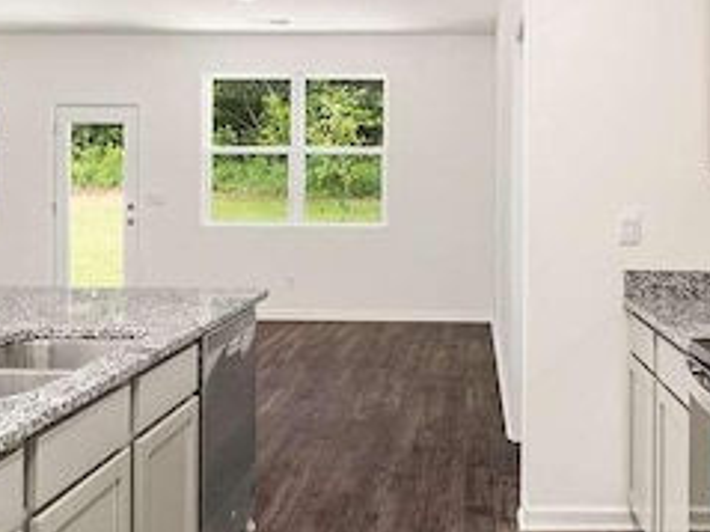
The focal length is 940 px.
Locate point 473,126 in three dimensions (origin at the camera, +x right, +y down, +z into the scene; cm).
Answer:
(112, -130, 861)

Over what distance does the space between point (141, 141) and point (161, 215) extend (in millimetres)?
716

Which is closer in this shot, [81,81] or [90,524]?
[90,524]

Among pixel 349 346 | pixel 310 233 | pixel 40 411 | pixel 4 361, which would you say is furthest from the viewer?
pixel 310 233

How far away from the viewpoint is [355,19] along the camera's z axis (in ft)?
26.1

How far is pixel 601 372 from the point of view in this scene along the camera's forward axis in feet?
11.1

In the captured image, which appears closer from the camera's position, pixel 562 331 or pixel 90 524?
pixel 90 524

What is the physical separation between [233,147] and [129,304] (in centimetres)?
591

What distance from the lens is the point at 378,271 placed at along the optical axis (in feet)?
29.0

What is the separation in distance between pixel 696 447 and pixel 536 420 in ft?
3.84

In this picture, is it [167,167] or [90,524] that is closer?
[90,524]

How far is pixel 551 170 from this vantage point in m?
3.36

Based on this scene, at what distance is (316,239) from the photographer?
8890 mm

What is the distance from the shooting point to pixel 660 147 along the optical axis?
10.8 feet

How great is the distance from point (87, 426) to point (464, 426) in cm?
323

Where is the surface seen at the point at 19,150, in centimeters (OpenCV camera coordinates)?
(-308, -109, 914)

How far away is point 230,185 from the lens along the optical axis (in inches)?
356

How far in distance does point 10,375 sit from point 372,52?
6.66m

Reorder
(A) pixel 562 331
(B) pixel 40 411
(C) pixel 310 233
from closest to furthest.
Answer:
1. (B) pixel 40 411
2. (A) pixel 562 331
3. (C) pixel 310 233

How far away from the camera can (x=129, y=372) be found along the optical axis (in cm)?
221

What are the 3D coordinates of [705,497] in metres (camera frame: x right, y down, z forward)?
(0.84, 0.55, 2.18)

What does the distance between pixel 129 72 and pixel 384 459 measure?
5724 mm

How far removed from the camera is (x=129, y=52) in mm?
8965
